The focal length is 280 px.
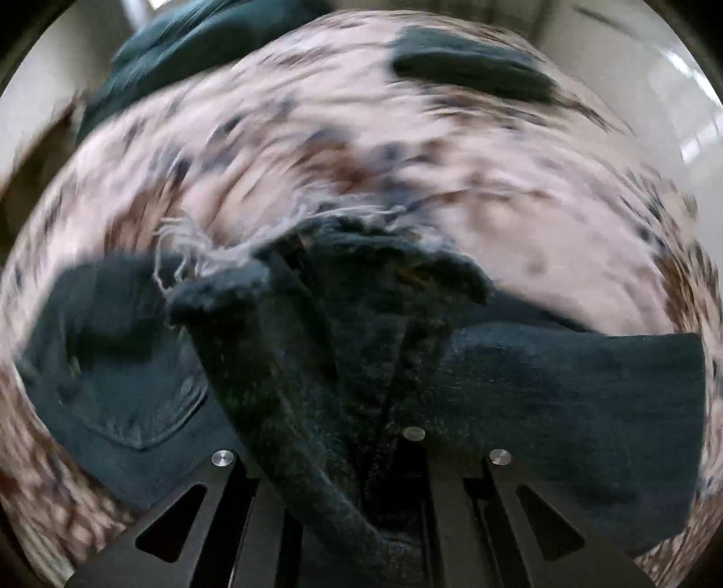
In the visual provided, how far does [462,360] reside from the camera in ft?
0.376

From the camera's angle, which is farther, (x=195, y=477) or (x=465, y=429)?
(x=465, y=429)

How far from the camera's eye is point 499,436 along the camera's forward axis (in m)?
0.098

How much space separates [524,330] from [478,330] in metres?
0.028

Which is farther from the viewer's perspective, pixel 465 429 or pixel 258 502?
pixel 465 429

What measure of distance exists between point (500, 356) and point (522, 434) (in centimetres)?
3.8

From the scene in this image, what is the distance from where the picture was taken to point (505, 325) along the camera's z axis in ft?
0.413

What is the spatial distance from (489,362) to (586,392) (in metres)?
0.064

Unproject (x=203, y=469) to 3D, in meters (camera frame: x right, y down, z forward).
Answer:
(-0.048, 0.049, 0.064)

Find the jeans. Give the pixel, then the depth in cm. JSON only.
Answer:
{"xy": [564, 398], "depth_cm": 10.5}

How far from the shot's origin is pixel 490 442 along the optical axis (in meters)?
0.097

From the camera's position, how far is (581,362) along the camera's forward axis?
11.5 centimetres

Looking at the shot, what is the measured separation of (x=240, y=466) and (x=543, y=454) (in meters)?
0.122

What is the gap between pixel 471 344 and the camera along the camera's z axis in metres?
0.119

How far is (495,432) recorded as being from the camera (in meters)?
0.099

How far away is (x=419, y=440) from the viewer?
0.262ft

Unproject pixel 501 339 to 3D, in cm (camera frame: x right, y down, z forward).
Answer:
(6.7, 1.5, 12.1)
